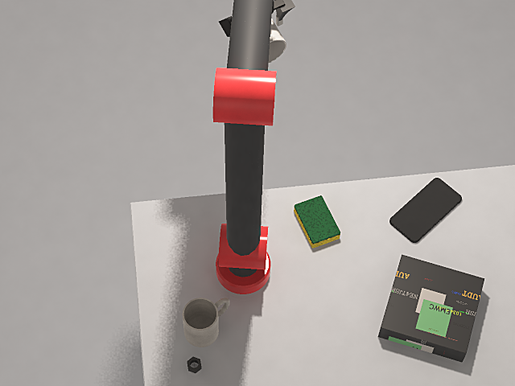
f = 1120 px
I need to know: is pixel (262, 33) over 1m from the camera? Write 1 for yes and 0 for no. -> 1
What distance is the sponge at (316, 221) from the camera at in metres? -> 2.3m
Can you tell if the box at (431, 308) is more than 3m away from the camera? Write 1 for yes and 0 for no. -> 0
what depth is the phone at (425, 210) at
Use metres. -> 2.3m
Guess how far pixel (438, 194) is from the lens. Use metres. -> 2.3m
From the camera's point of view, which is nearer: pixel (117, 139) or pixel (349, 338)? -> pixel (349, 338)
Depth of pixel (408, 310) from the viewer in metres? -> 2.2m
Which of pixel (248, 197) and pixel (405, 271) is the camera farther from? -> pixel (405, 271)
